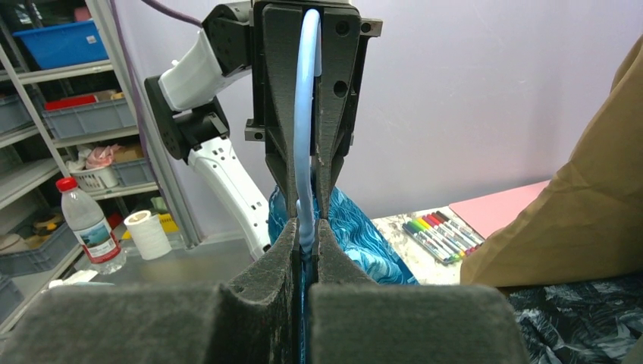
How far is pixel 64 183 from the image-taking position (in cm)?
64.7

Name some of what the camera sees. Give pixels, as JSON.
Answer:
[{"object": "hanger", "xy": [305, 114]}]

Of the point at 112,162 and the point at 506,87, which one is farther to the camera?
the point at 112,162

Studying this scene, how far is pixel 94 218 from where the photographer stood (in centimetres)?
68.6

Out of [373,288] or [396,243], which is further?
[396,243]

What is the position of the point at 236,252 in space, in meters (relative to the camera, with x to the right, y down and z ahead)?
(-0.195, 0.154, 0.734)

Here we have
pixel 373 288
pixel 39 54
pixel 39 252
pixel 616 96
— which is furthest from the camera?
pixel 39 252

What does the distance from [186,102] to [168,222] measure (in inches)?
71.02

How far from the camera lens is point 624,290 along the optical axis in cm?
39.8

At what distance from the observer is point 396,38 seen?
652 mm

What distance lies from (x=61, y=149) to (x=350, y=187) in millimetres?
2154

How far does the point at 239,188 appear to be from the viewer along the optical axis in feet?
1.64

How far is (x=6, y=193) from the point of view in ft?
6.24

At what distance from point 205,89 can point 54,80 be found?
227.8 cm

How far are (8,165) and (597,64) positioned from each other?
316.3 cm

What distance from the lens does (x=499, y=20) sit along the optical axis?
0.65 metres

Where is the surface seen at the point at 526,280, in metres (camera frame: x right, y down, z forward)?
(0.280, 0.132, 0.448)

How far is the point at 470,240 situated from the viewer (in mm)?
641
